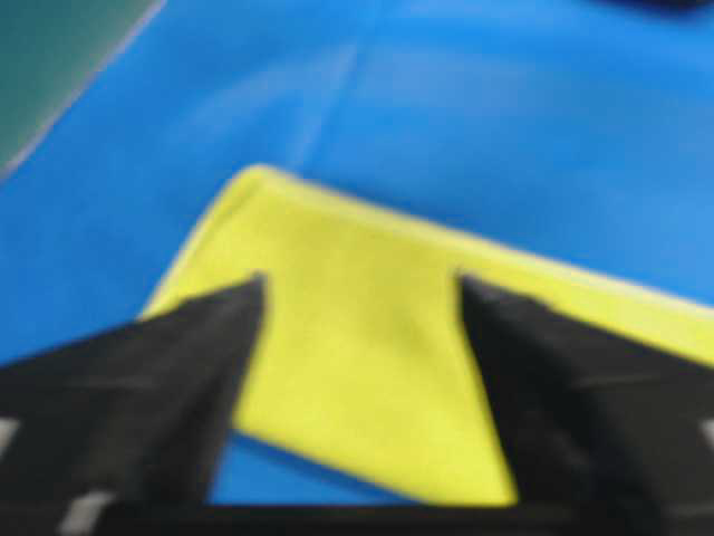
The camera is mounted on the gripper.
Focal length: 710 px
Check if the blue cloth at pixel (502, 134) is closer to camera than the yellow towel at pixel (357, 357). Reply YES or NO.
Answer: NO
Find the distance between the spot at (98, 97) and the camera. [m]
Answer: It's about 0.467m away.
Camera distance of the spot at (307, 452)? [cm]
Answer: Around 31.8cm.
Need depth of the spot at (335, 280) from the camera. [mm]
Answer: It's roughly 376mm from the lens.
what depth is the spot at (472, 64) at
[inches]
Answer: The spot at (472, 64) sits about 19.8in away.
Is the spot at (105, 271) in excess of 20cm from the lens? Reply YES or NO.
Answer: YES
